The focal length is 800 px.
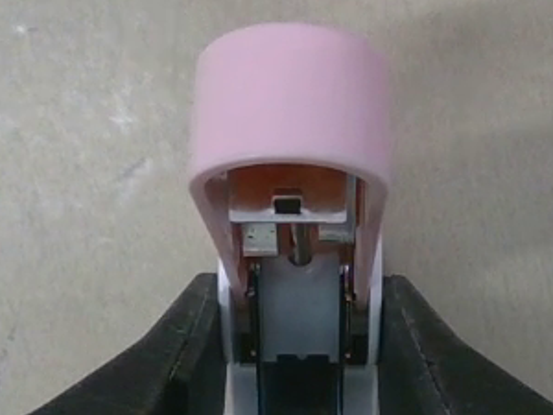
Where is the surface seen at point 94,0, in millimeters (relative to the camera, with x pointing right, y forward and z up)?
(-33, 149, 38)

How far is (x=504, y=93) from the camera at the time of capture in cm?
14.5

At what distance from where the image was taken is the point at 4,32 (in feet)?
0.496

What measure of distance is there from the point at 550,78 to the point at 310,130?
78 mm

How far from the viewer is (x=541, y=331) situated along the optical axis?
0.496 ft

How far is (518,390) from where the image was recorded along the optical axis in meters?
0.090

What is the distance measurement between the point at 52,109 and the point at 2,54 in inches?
0.54

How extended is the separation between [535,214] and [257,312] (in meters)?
0.056

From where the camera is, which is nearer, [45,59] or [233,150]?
[233,150]

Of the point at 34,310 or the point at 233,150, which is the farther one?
the point at 34,310

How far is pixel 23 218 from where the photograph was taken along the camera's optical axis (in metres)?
0.157

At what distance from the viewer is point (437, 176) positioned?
14.8 centimetres

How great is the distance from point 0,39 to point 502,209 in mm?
99

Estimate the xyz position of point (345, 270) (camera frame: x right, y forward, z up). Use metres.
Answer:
(0.011, 0.128, -0.010)

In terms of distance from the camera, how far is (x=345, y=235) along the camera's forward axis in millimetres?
116

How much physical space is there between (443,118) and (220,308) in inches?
2.14

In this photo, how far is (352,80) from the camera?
86mm

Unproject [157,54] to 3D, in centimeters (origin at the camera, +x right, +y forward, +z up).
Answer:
(-2.2, 14.9, 2.8)

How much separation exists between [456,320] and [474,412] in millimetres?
72

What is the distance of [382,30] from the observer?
14.5 centimetres
